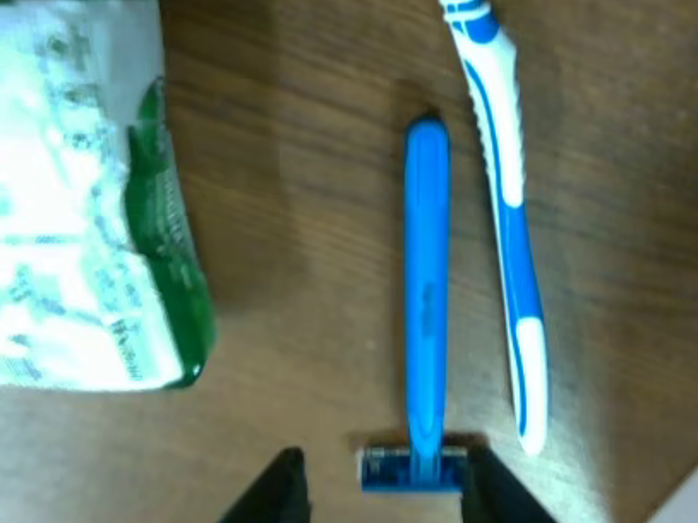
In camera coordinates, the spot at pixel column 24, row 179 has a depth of 11.5 cm.
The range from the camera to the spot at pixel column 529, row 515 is 6.6 cm.
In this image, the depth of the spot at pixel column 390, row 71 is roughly 12.9 cm.
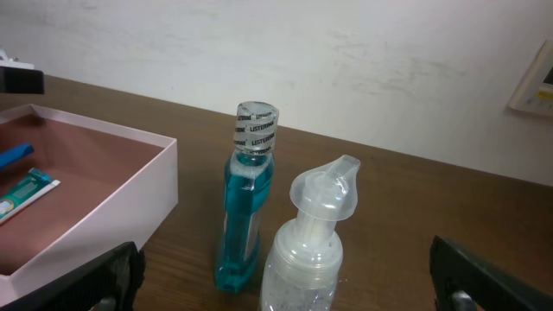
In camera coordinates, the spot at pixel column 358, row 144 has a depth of 60.7 cm.
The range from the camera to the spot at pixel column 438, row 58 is 50.8 cm.
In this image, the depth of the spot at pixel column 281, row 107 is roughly 60.7 cm.
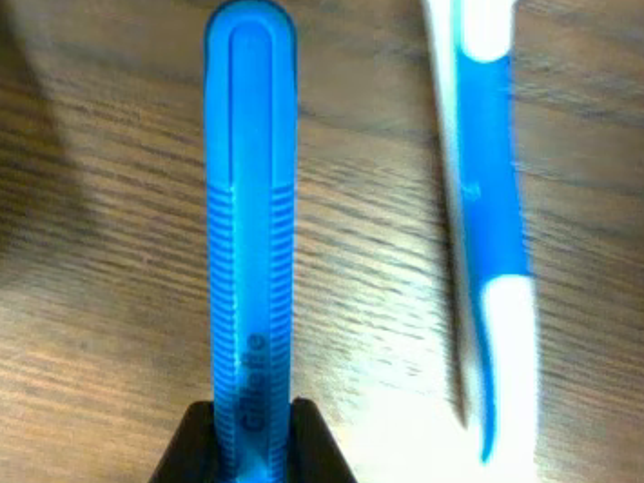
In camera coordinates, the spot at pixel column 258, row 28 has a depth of 5.9 cm.
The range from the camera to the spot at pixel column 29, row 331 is 9.5 cm.
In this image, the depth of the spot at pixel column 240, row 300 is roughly 6.9 cm.
